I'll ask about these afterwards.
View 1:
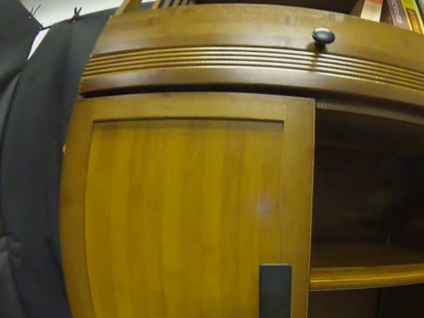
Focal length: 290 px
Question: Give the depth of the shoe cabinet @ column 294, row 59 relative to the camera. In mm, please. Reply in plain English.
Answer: Roughly 310 millimetres from the viewpoint.

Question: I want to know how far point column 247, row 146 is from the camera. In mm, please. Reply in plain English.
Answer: 301 millimetres from the camera.

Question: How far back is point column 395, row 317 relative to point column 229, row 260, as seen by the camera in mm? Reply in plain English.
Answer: 181 millimetres farther.

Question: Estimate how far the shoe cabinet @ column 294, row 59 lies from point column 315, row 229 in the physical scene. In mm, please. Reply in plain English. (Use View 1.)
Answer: My estimate is 457 millimetres.

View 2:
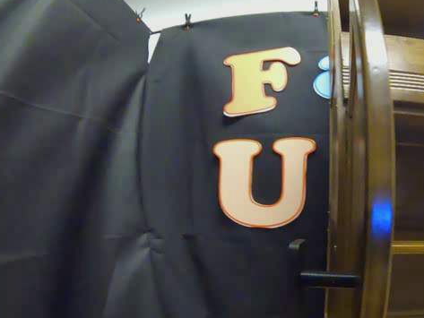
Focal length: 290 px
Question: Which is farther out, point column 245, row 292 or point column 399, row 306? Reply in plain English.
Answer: It's point column 245, row 292.

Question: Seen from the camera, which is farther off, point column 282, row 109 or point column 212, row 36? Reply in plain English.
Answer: It's point column 212, row 36.

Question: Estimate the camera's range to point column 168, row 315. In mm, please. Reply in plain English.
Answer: It's roughly 853 millimetres from the lens.

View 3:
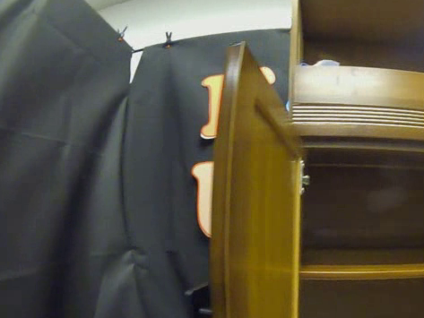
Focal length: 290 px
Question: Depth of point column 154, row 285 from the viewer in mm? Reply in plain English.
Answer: I'd say 945 millimetres.

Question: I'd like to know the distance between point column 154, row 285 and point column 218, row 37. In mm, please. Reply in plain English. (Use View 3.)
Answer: About 1256 millimetres, straight-line.

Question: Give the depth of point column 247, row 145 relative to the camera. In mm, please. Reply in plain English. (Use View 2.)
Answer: About 998 millimetres from the camera.

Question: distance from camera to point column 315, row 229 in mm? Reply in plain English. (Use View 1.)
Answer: The depth is 606 millimetres.

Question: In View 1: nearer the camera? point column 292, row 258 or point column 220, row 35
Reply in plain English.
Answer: It's point column 292, row 258.

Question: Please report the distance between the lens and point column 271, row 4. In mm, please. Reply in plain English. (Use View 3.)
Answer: Looks like 1346 millimetres.

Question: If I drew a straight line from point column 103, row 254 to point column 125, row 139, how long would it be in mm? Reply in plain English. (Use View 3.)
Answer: Best guess: 485 millimetres.

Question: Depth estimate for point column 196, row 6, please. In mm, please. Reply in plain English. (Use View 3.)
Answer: Roughly 1487 millimetres from the viewpoint.

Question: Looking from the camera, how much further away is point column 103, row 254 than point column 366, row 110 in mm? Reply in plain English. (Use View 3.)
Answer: 433 millimetres behind.

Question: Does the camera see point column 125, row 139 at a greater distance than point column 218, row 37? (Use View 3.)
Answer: No

